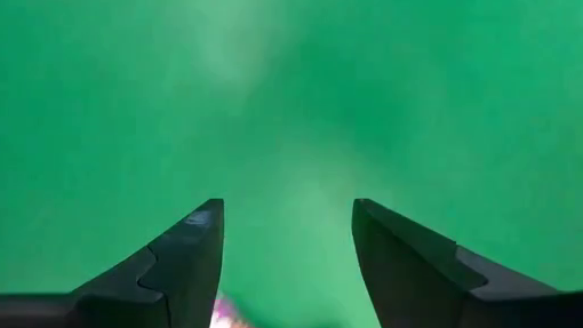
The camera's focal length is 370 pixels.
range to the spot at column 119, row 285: 58 mm
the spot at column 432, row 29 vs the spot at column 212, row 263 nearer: the spot at column 212, row 263
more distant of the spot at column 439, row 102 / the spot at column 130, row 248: the spot at column 130, row 248
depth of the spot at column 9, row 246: 233 mm
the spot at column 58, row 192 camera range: 222 mm
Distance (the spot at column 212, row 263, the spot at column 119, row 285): 30 mm
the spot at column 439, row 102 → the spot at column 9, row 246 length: 281 mm
